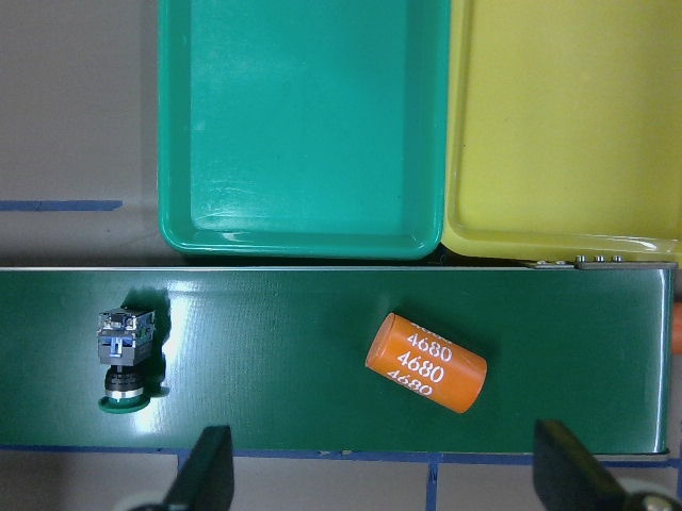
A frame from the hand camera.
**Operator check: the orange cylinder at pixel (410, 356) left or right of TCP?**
Right

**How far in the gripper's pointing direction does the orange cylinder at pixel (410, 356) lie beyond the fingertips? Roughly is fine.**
21 centimetres

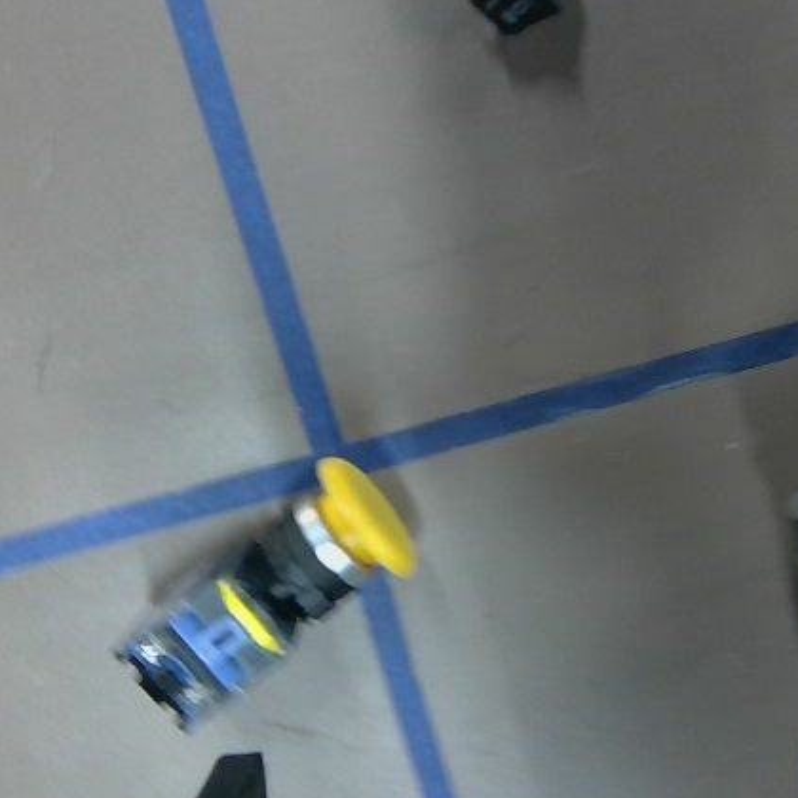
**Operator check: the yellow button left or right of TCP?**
Left

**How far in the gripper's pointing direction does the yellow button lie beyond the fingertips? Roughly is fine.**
7 centimetres

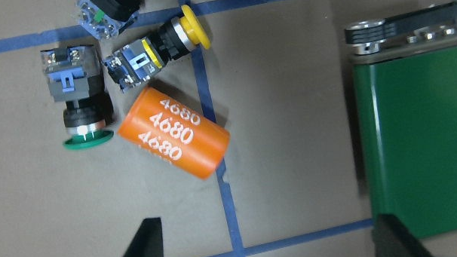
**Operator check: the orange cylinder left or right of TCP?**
Left

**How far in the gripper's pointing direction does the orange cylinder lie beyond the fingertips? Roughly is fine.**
11 centimetres

